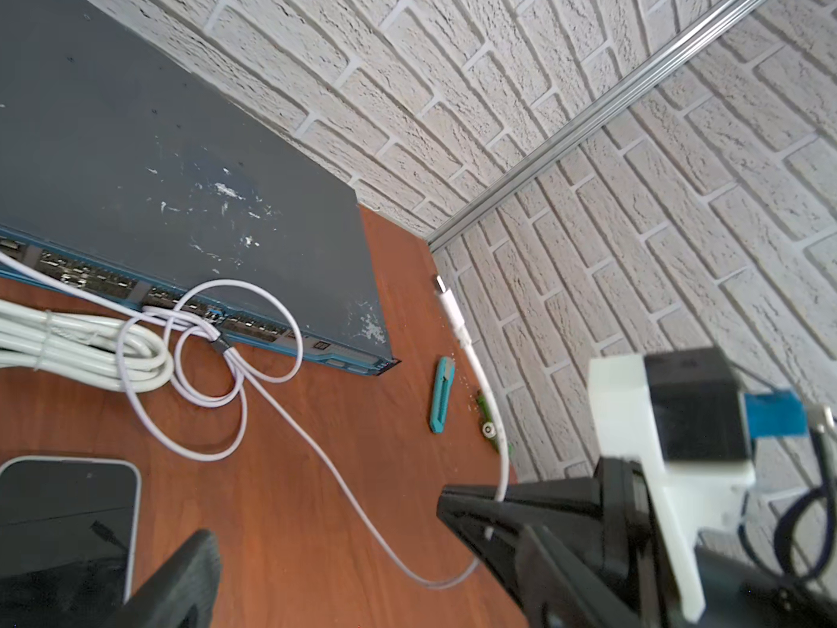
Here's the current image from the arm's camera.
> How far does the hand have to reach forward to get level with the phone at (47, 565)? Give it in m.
0.070 m
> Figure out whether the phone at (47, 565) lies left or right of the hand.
left
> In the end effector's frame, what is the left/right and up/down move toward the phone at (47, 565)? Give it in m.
left: 0.171 m, then down: 0.118 m
